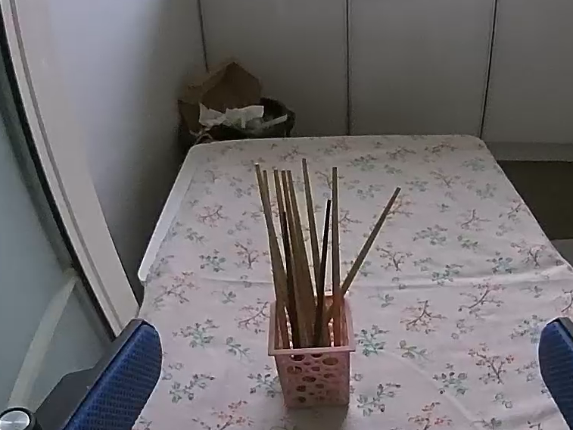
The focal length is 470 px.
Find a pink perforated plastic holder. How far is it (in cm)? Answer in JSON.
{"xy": [312, 375], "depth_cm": 41.6}
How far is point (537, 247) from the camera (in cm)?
65.2
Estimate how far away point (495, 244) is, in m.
0.661
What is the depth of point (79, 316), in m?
0.419
